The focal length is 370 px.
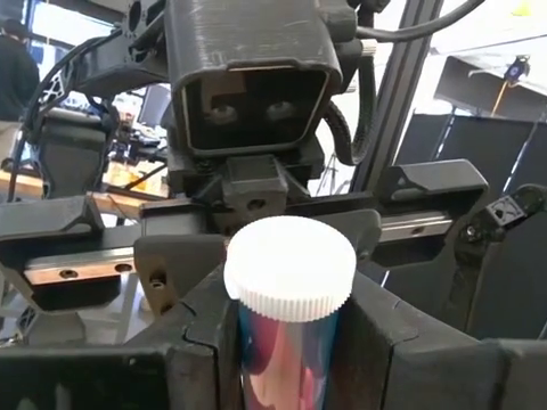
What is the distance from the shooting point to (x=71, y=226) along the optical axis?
127 millimetres

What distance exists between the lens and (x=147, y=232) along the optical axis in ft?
0.423

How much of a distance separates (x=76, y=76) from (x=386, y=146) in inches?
14.19

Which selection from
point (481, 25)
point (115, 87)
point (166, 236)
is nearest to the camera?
point (166, 236)

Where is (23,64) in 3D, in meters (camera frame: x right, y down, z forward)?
(-1.950, -1.099, 2.712)

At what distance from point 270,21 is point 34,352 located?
0.348ft

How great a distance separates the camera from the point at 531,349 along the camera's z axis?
0.038m

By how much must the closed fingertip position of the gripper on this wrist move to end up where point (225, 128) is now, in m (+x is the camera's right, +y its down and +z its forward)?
(-0.018, -0.047, 0.018)

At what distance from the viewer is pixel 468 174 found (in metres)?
0.151

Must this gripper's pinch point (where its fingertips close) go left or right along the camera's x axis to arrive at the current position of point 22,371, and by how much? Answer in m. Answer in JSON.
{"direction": "left", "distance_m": 0.026}

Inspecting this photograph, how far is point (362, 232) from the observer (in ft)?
0.433

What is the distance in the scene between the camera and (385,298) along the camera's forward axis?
0.255 ft

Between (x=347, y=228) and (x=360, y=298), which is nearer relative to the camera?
(x=360, y=298)

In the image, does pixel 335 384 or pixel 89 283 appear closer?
pixel 335 384

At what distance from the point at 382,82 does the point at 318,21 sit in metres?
0.383

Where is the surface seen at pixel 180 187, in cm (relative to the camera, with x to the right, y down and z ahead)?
(-3.6, -0.7, 13.9)

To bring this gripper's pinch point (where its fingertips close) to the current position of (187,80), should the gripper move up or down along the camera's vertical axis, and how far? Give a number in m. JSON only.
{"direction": "up", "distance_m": 0.056}

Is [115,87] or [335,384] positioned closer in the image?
[335,384]

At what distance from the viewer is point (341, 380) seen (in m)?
0.083

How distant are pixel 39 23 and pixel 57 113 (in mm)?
3472

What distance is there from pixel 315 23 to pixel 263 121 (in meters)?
0.034

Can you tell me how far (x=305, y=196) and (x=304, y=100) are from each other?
0.131 feet

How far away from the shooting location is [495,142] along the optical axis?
93.60 inches

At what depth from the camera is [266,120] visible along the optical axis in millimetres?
129

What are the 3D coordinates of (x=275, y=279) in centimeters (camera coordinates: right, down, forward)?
(0.0, 1.4, 7.0)

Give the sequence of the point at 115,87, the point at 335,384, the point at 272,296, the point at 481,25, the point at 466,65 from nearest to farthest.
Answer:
1. the point at 272,296
2. the point at 335,384
3. the point at 115,87
4. the point at 481,25
5. the point at 466,65

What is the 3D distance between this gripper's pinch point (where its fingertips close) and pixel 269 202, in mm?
36
